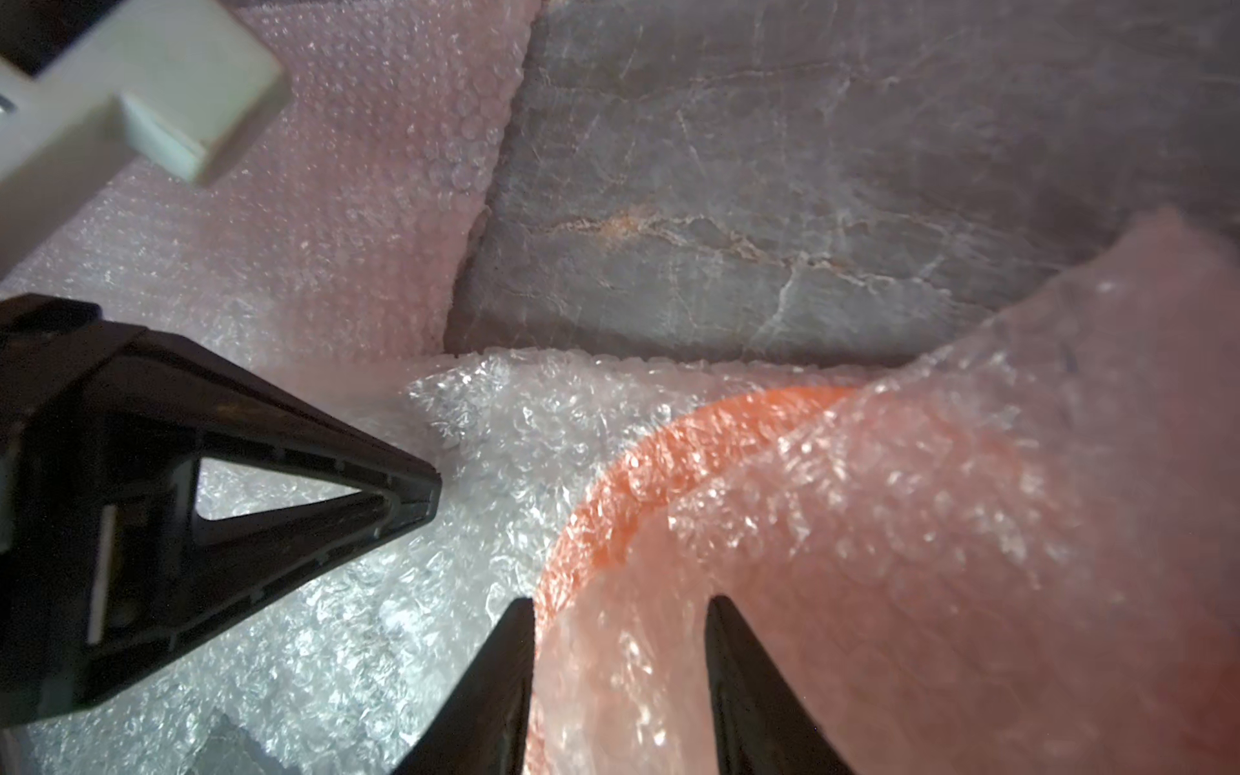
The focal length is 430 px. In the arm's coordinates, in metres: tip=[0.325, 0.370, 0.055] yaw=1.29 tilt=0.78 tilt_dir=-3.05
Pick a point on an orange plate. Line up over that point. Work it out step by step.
Orange plate: at (637, 469)
Going straight down, the gripper lands at: (644, 603)
Gap right in the image ≈ 0.000 m
Gap up in the image ≈ 0.033 m
Image right, in the arm's axes = (cos(yaw), sin(yaw)) = (cos(1.29), sin(1.29)) = (0.277, 0.961)
Image up, in the arm's axes = (-sin(yaw), cos(yaw)) = (-0.961, 0.277)
Move = gap right · image right + gap up · image up = 0.000 · (0.277, 0.961) + 0.033 · (-0.961, 0.277) = (-0.032, 0.009) m
New position = tip + move = (0.325, 0.370) + (-0.032, 0.009) = (0.293, 0.379) m
Length of the move = √((-0.032)² + 0.009²) = 0.033 m
Already lined up (within 0.02 m)? 0.033 ≥ 0.02, so no
